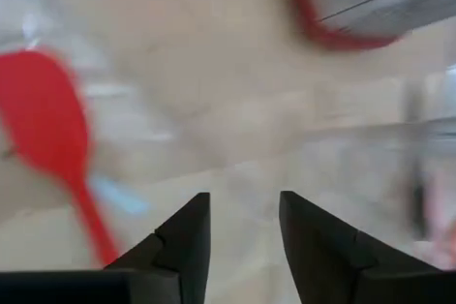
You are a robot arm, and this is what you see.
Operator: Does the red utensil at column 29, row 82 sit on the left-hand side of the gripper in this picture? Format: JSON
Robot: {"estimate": true}
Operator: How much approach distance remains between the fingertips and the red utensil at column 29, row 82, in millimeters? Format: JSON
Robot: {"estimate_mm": 63}
